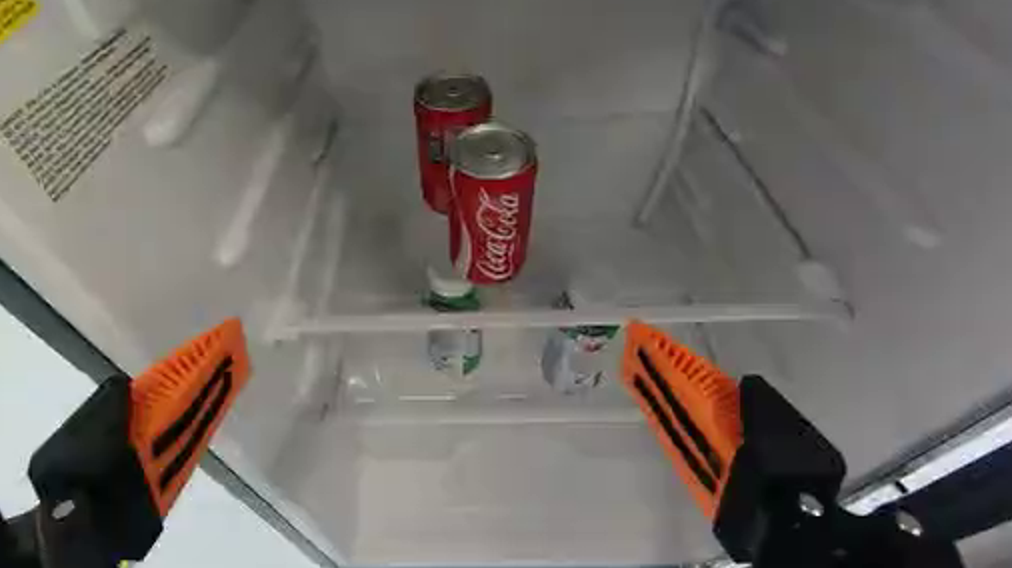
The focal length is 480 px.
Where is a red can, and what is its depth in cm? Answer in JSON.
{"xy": [493, 157], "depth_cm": 29.0}
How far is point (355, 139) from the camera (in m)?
0.534
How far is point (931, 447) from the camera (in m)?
0.268
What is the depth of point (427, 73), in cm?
48.6
